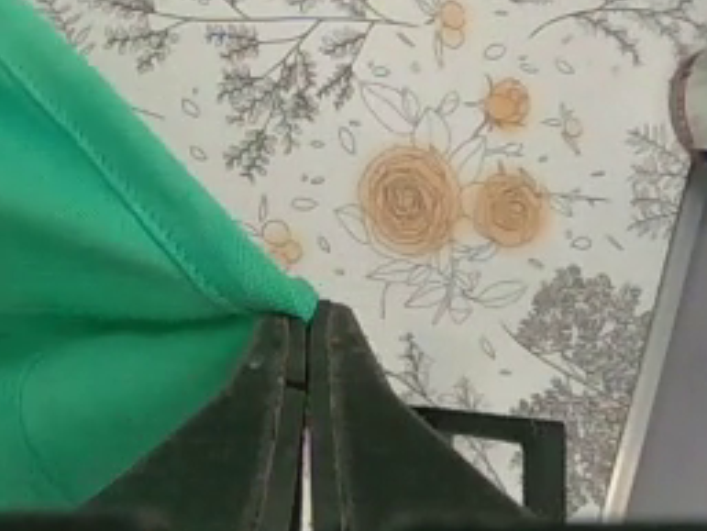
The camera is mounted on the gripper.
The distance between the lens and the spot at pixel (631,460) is 17 inches.
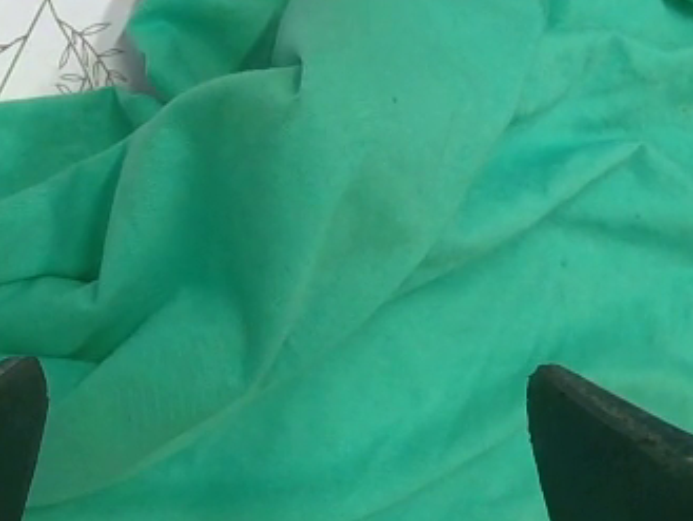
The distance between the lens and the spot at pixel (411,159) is 8 inches.
